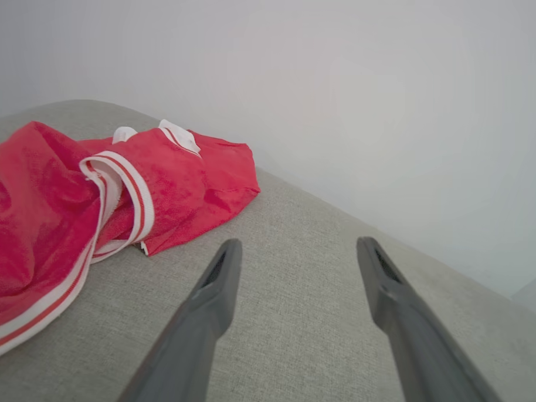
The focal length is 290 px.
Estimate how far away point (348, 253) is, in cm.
36.7
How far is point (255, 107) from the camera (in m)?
0.551
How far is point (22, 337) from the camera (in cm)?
15.6
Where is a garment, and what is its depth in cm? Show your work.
Position in the image: (45, 205)
Edge pixels: (13, 134), (90, 264)
Apparent span = √((90 - 13)² + (264 - 134)²) = 151 px
Physical span ≈ 9.9 cm
Distance = focal length × physical span / apparent span = 290 × 9.9 / 151 = 19.0 cm
